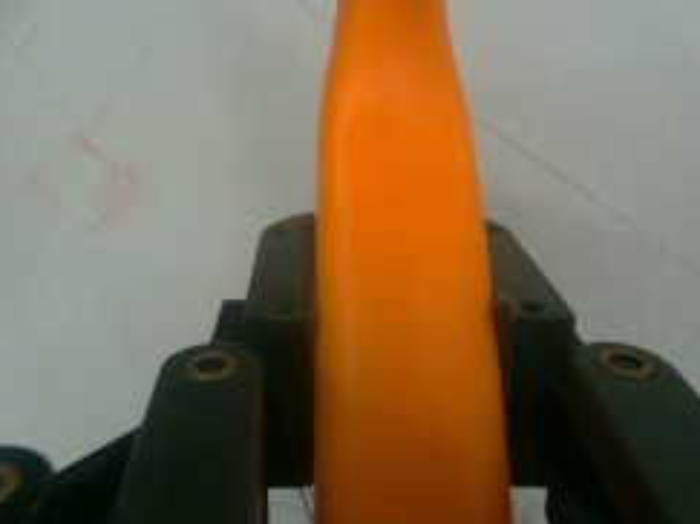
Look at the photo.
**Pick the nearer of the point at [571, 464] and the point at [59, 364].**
The point at [571, 464].

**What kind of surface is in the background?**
A pale grey-white surface with thin lines

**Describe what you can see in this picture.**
A long, smooth orange object runs up the middle of the view, held between the dark jaws of a gripper. Behind it is a pale, greyish-white surface with thin lines and some faint reddish marks on the left.

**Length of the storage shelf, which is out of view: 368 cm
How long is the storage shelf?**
The storage shelf is 368 cm long.

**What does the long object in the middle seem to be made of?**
It seems to be made of smooth plastic.

